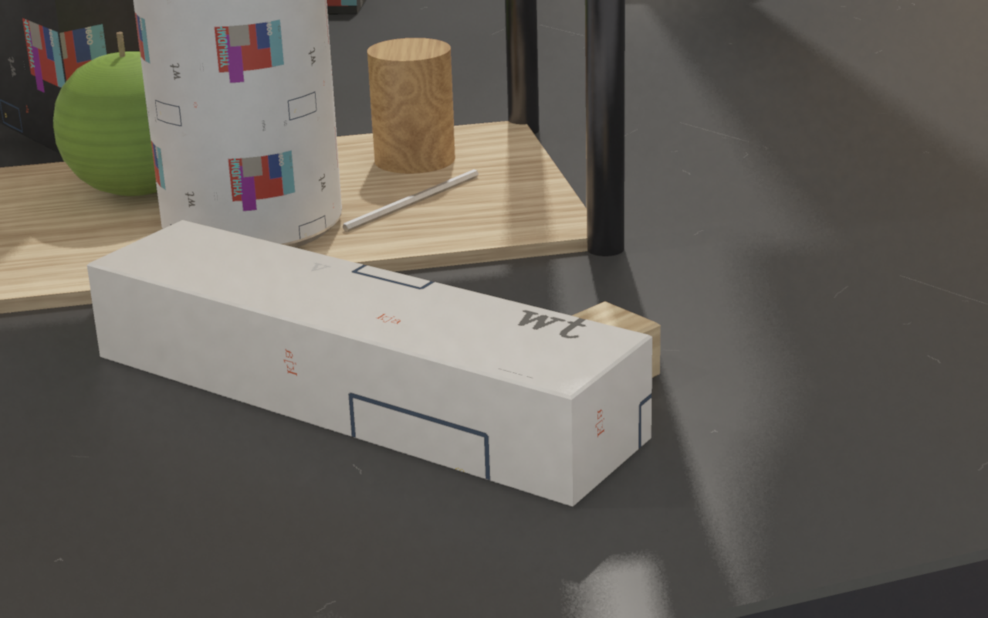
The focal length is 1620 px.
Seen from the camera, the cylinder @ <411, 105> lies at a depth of 71.0 centimeters.
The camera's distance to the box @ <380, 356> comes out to 49.6 centimeters.
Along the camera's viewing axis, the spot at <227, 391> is 54.3 centimeters out.
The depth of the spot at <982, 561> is 44.7 centimeters.
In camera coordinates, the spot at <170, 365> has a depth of 55.5 centimeters.
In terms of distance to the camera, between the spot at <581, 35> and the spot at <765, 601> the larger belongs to the spot at <581, 35>.
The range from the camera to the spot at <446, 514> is 47.3 centimeters.
